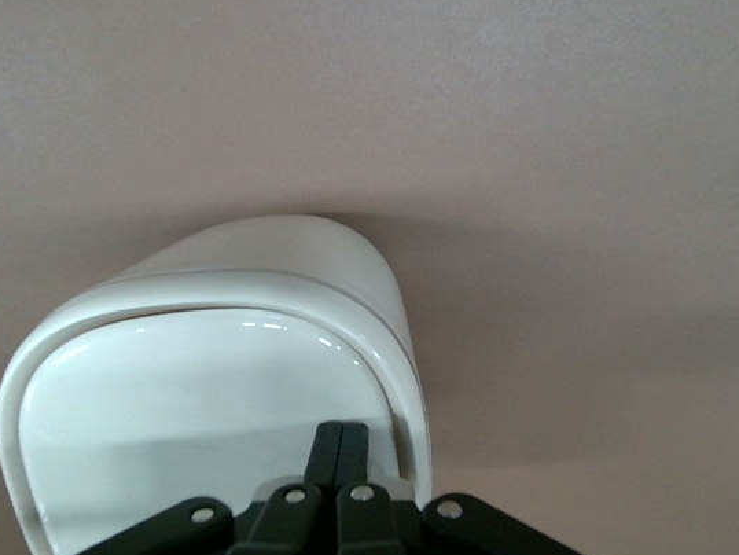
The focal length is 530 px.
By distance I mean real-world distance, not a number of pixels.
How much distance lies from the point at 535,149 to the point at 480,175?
28 millimetres

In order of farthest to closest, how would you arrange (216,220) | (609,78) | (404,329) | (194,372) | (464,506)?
(216,220) > (609,78) > (404,329) > (194,372) > (464,506)

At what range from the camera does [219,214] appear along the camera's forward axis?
0.880 ft

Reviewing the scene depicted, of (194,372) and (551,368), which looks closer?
(194,372)

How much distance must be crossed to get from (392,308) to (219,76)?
0.140m

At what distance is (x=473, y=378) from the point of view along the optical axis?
287 mm

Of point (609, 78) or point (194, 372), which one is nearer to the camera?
point (194, 372)

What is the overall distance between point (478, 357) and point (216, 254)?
16.0 cm

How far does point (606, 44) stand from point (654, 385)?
17.7 centimetres

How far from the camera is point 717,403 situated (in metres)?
0.282

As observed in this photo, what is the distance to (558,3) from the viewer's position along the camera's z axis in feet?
0.756

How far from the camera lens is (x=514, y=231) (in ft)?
0.858

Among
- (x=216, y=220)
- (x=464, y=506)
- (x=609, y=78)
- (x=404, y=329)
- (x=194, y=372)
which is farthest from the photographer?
(x=216, y=220)

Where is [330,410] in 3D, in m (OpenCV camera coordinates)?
(-0.011, 0.037, 0.148)

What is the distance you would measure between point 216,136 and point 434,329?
0.146 m

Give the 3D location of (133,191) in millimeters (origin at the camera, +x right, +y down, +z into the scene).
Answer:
(-118, -43, 267)

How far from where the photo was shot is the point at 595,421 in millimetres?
290

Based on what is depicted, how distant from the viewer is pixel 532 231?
26.1 cm

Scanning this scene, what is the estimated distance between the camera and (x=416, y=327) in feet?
0.914

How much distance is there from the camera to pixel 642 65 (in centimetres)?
23.5

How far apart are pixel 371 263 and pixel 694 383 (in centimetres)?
19.2

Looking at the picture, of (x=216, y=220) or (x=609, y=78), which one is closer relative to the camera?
(x=609, y=78)

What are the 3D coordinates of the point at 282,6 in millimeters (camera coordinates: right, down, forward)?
(-39, -123, 238)
